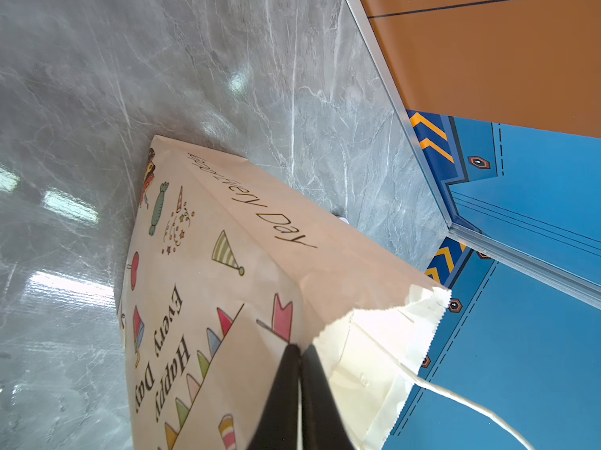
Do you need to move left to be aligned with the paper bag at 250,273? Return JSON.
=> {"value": true}
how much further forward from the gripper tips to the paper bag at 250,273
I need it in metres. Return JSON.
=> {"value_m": 0.026}
